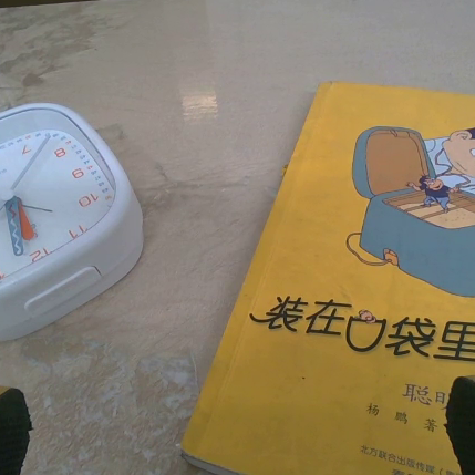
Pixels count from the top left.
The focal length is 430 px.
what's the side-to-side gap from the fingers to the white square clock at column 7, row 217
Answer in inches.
left: 3.6 inches

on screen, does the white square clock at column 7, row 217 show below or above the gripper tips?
above

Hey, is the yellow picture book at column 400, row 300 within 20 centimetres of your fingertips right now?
yes

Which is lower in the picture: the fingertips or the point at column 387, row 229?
the fingertips

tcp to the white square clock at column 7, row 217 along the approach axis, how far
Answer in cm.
9.1 centimetres

